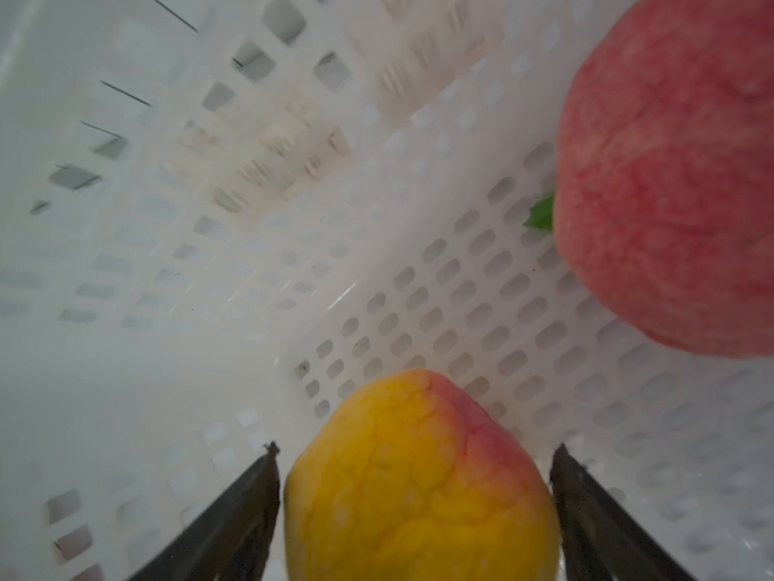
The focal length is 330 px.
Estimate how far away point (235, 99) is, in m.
0.071
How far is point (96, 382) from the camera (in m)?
0.104
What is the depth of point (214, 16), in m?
0.060
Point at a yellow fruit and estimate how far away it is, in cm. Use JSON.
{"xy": [418, 497], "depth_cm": 6.7}
